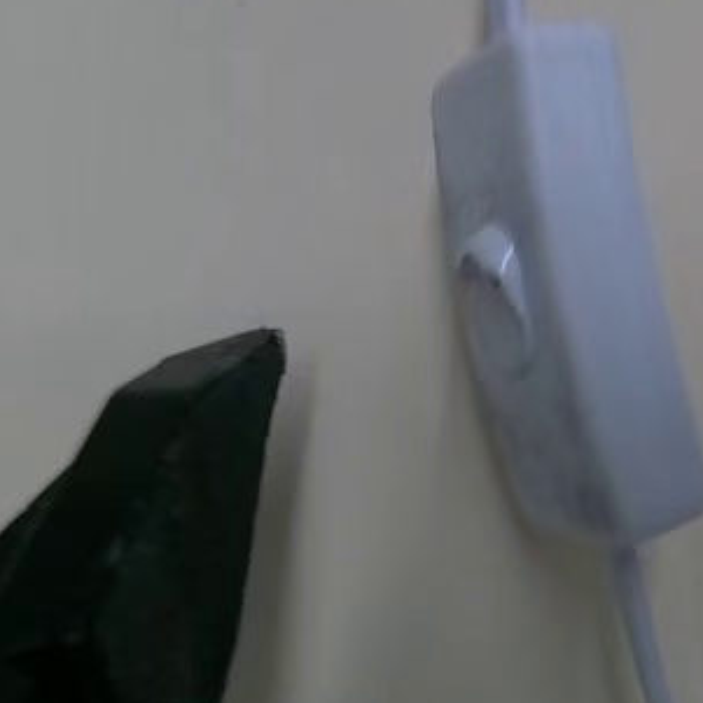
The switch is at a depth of 0.10 metres.
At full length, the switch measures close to 0.06 metres.
